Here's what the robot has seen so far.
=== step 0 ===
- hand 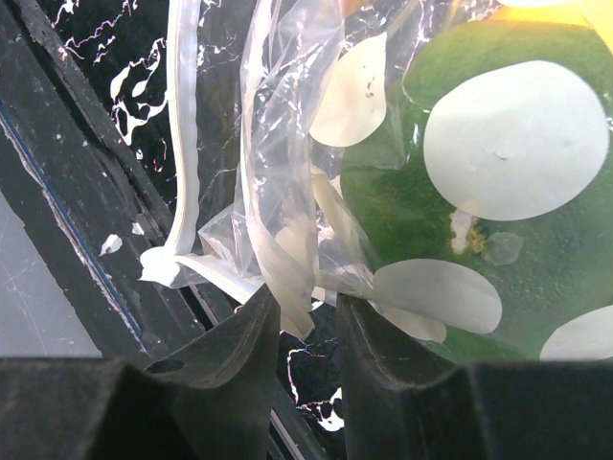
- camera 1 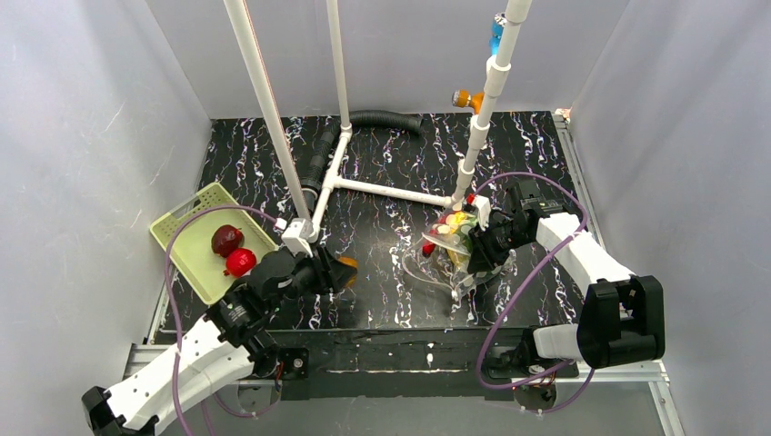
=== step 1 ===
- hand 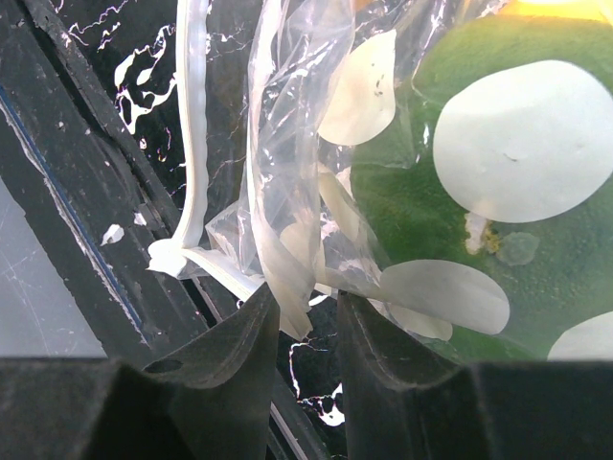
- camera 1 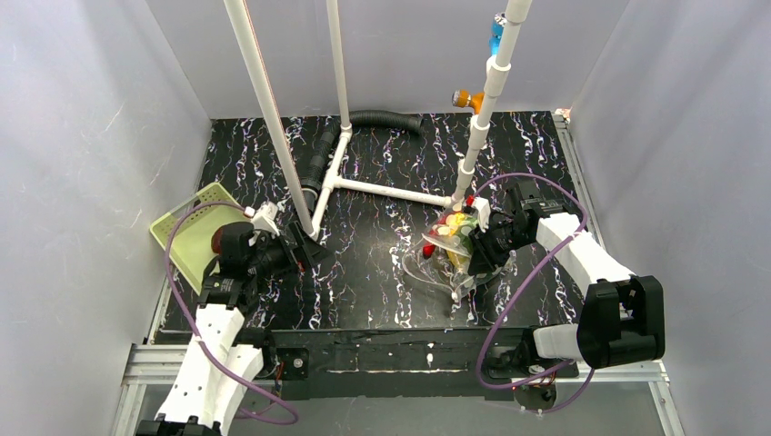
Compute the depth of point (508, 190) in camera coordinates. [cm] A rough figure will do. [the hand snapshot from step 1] Approximately 10 centimeters
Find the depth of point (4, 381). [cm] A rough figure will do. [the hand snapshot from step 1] Approximately 3 centimeters
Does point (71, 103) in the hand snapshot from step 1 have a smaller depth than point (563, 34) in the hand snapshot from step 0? Nope
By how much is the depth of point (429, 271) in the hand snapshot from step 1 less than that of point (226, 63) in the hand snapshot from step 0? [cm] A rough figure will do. 9 centimeters
